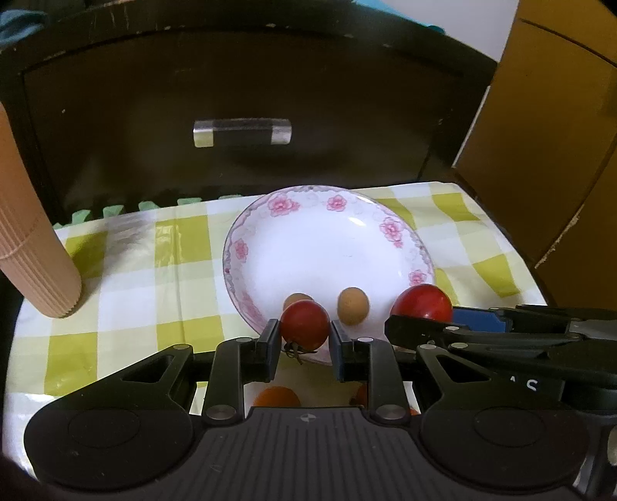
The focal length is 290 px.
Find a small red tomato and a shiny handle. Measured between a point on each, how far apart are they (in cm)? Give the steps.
Small red tomato: pixel (305, 325), depth ≈ 14.2 cm
Shiny handle: pixel (242, 131), depth ≈ 23.9 cm
Difference in the image plane ≈ 16.0 cm
Depth difference = 23.9 − 14.2 = 9.7 cm
Distance = √(difference in the image plane² + depth difference²) = √(16.0² + 9.7²) = 18.7 cm
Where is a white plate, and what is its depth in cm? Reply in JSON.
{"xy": [328, 239], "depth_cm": 28.5}
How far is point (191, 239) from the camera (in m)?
0.266
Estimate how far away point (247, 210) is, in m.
0.255
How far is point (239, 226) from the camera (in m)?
0.245
